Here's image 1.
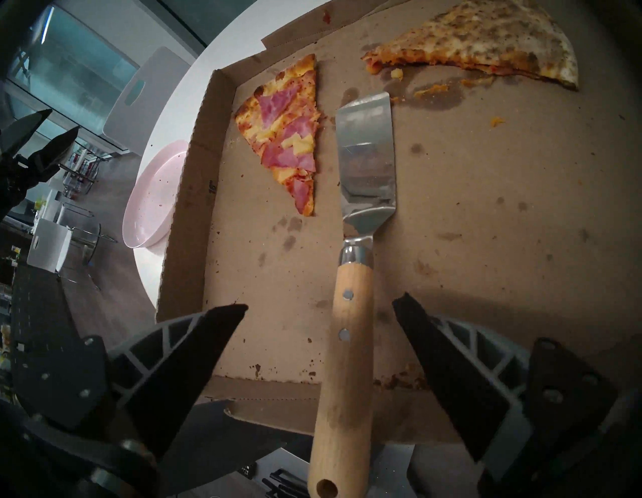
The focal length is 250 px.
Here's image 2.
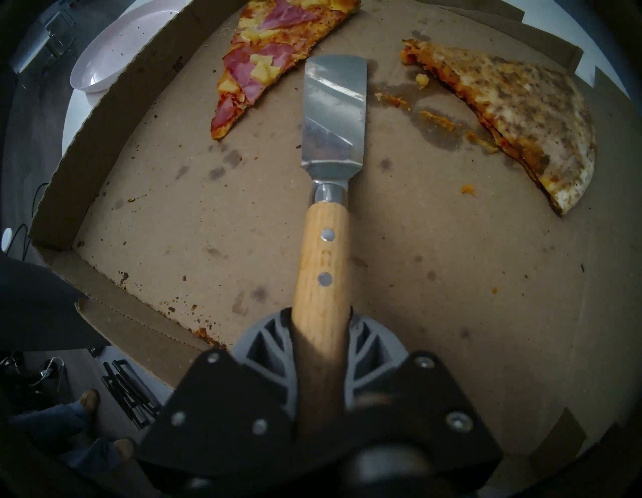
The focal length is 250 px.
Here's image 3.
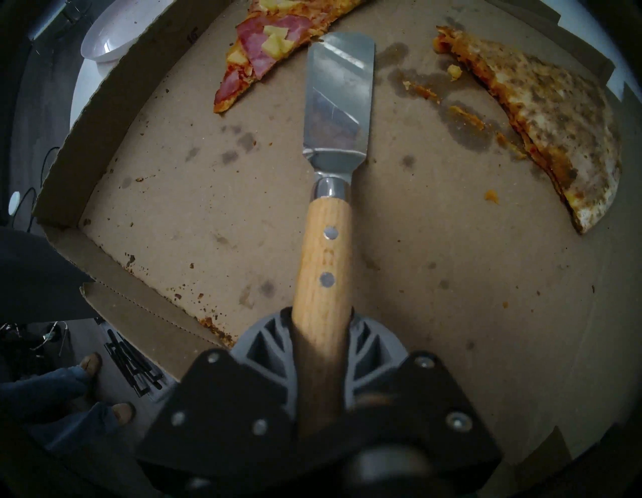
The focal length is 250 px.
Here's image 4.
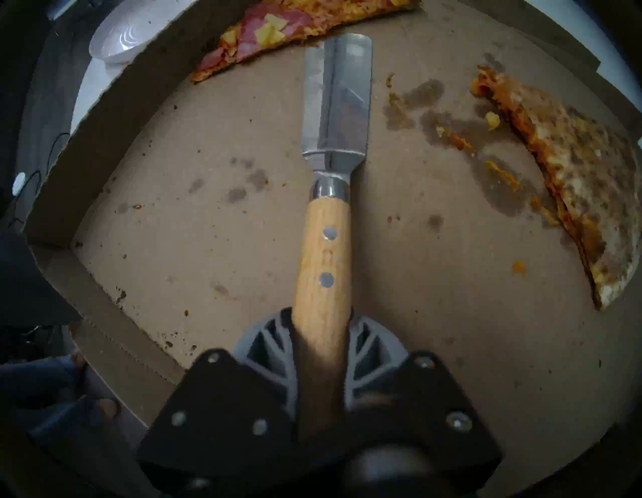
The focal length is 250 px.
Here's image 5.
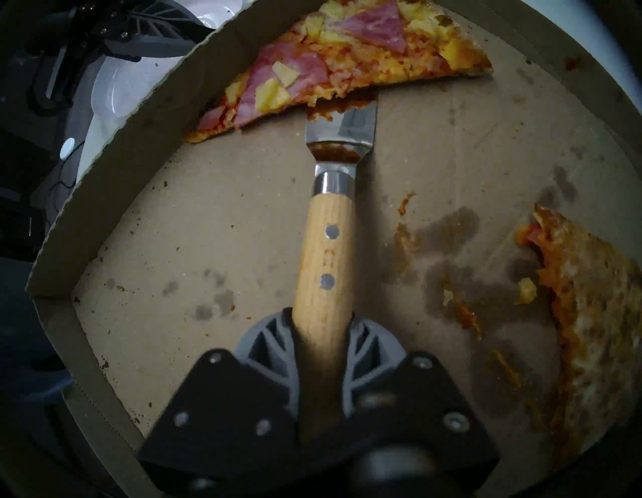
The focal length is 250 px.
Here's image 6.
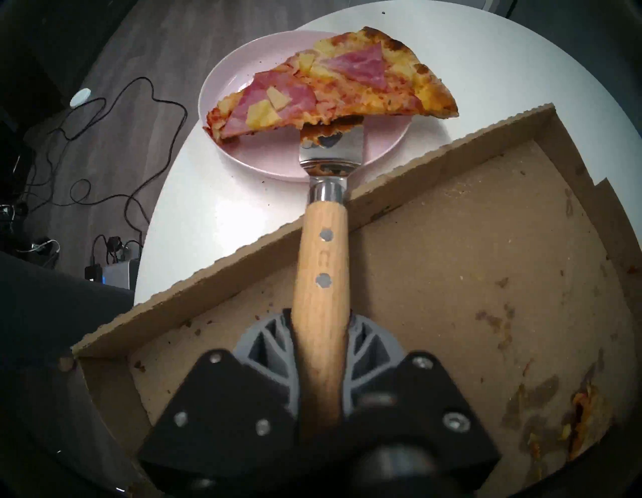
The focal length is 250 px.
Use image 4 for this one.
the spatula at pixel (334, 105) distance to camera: 14.6 centimeters
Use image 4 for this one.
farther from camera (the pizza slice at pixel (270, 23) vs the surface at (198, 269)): the pizza slice at pixel (270, 23)
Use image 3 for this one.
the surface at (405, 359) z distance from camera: 7.6 centimeters
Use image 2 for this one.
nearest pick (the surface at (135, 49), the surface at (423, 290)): the surface at (423, 290)
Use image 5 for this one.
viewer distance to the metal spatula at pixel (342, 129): 15.0 centimeters
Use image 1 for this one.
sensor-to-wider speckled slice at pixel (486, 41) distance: 16.7 centimeters
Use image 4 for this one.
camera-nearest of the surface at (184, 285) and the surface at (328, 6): the surface at (184, 285)
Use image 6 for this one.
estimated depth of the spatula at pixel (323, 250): 10.0 centimeters
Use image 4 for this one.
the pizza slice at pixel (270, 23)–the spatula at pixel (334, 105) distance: 12.6 centimeters
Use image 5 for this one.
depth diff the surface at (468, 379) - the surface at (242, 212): -4.1 centimeters
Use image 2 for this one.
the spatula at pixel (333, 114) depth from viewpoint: 16.1 centimeters
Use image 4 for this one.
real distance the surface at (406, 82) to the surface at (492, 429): 24.8 centimeters
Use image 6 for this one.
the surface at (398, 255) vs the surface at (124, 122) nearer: the surface at (398, 255)
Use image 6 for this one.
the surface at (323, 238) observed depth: 10.1 centimeters
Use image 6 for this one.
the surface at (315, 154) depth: 14.6 centimeters
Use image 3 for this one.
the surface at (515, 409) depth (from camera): 13.3 centimeters
